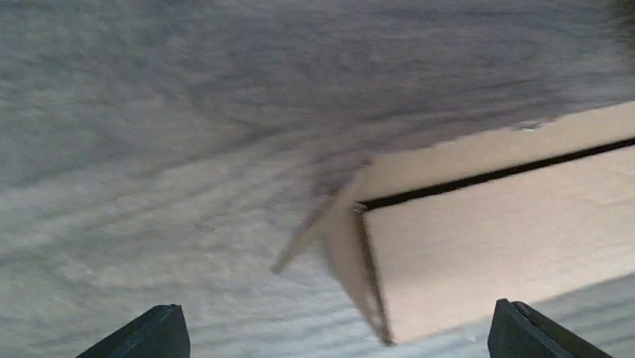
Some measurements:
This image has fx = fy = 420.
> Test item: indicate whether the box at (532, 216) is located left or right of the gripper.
right
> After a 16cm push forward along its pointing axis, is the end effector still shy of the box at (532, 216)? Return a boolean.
false
